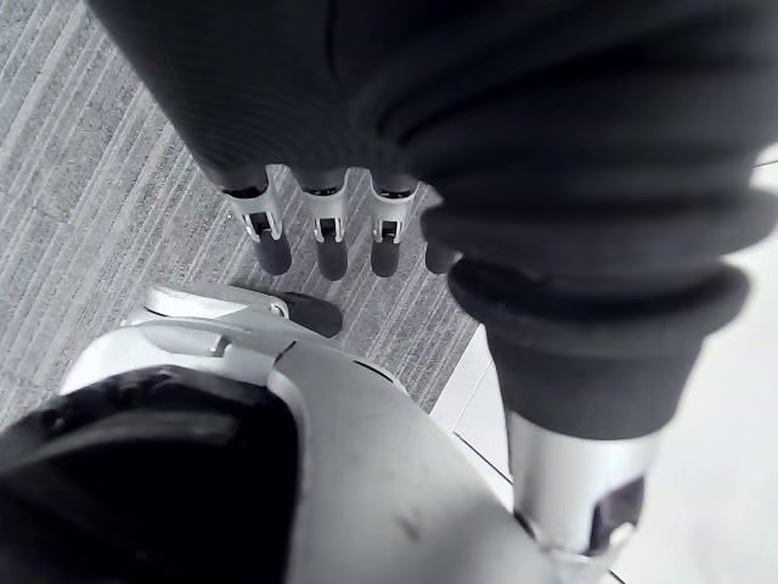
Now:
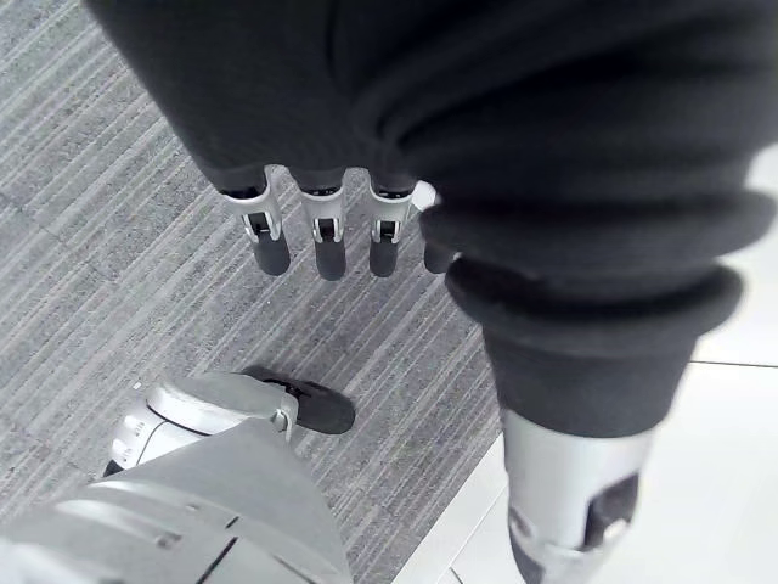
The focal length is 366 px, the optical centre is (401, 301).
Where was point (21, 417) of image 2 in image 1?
[22, 371]
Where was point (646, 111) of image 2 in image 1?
on the gripper
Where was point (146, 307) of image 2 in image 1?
[108, 243]
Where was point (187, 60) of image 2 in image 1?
on the gripper
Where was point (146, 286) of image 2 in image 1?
[101, 221]
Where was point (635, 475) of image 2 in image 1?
on the gripper
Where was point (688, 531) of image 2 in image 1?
hidden
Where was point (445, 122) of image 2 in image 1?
on the gripper
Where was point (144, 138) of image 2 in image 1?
[51, 59]
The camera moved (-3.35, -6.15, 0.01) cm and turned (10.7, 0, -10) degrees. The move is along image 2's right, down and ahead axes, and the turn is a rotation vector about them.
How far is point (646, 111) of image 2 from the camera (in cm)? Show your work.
In image 1: it moves with the camera, so can't triangulate
Depth: about 4.4 cm
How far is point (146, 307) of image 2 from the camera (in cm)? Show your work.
In image 1: (108, 243)
Lens distortion: small
With the camera's turn undone = (108, 243) rotated by (-10.7, 0, 10) degrees = (123, 263)
Shift in y = 263 - 307 = -44 px
Pixels from centre = 263 - 301 = -38 px
Depth = (focal length * move down - pixels from centre * move ahead) / shift = (366 * (-6.15) - (-38) * 0.01) / (-44) = (-2250.9 - (-0.38)) / (-44) = -2250.52 / (-44) = 51.1 cm
